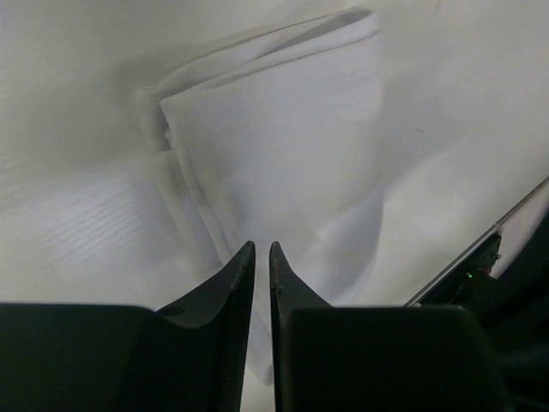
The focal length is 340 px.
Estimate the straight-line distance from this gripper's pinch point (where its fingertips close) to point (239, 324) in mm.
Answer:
58

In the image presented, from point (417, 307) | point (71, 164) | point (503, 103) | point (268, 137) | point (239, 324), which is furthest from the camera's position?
point (503, 103)

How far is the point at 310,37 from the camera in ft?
0.646

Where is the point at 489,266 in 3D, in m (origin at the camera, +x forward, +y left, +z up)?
(0.519, -0.339, -0.096)

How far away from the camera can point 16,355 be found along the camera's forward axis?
0.031 meters

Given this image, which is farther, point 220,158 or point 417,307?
point 220,158

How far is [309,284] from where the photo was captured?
0.269 meters

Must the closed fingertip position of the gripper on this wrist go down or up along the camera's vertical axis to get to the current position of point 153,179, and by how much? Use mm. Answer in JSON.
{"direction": "up", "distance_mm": 30}

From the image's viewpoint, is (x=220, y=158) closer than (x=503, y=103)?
Yes

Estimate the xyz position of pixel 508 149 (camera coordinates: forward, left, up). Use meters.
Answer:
(0.430, -0.305, 0.071)

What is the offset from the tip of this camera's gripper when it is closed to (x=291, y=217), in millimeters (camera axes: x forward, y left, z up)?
(86, -19, 8)

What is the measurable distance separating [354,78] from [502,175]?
0.346 m

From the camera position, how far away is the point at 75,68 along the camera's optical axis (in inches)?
5.51

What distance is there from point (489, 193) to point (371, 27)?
1.114 ft

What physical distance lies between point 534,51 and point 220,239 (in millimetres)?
404

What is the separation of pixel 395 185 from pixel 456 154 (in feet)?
0.327

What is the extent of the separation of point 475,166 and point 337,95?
0.264m

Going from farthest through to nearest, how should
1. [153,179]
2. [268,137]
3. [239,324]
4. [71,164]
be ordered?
[268,137]
[153,179]
[71,164]
[239,324]

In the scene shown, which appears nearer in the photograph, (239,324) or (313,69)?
(239,324)

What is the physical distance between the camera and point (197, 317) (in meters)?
0.069

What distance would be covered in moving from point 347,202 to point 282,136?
0.088 metres

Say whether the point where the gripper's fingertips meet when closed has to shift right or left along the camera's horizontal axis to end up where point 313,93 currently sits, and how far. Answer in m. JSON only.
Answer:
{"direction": "right", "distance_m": 0.032}

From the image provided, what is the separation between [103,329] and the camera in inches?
1.29

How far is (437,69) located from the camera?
0.280 metres

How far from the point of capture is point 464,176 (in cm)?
38.7

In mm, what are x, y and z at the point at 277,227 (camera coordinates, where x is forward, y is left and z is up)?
(231, -3, -15)

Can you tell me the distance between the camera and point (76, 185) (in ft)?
0.518
